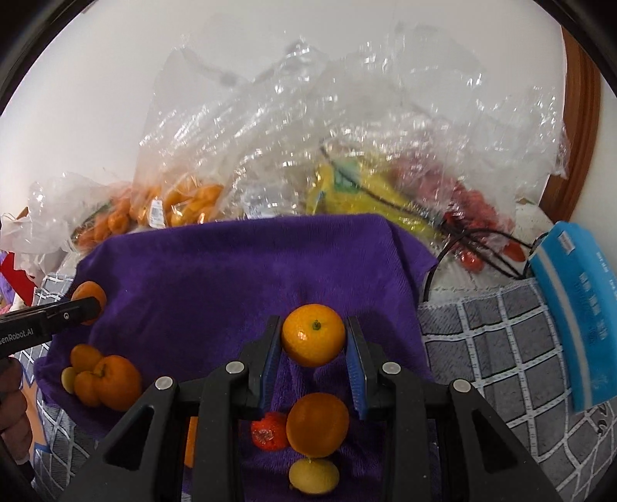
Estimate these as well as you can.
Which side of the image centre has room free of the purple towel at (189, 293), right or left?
right
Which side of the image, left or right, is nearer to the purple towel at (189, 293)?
left
